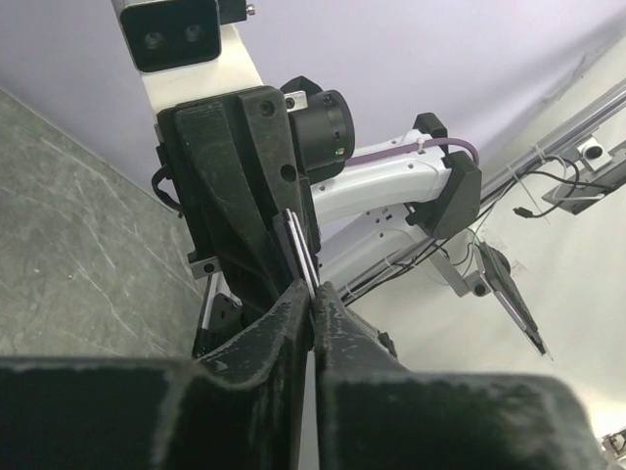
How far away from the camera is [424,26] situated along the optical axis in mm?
684

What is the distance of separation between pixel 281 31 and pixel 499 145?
19.12 inches

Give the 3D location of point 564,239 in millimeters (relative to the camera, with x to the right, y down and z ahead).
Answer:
(721, 13, 1172)

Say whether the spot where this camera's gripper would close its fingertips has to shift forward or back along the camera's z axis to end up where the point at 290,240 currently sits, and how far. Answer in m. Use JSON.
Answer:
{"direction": "forward", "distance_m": 0.040}

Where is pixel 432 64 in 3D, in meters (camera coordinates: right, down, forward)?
(0.208, -0.296, 0.722)

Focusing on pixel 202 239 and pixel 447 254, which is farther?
pixel 447 254

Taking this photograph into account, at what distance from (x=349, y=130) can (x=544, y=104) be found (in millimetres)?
680

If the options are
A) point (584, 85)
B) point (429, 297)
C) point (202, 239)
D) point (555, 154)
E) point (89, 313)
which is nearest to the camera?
point (202, 239)

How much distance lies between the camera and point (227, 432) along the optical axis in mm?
46

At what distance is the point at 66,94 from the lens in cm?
68.4

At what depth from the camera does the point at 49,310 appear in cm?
46.4

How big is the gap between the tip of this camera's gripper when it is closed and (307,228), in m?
0.08

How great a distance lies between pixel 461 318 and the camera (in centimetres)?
121.1

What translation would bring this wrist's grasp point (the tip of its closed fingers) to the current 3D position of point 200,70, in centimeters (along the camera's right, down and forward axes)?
(-5.6, -10.0, 6.3)

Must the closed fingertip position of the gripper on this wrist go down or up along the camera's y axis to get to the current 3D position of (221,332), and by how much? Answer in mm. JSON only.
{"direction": "down", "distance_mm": 123}

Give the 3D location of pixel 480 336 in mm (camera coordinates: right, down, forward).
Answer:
(512, 309, 1261)

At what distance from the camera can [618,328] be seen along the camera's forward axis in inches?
55.20

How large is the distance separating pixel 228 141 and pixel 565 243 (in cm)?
124.7

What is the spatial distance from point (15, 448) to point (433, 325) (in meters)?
1.26

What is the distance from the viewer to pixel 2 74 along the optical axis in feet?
2.17

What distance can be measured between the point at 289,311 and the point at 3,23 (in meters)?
0.75

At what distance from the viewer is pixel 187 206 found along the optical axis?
0.23 metres

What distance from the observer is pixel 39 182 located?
0.57 m

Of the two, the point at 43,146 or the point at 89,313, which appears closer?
the point at 89,313

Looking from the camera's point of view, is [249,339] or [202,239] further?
[202,239]

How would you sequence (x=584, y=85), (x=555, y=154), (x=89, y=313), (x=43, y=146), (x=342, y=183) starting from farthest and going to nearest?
(x=584, y=85), (x=555, y=154), (x=43, y=146), (x=89, y=313), (x=342, y=183)

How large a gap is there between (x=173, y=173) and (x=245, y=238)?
0.180 ft
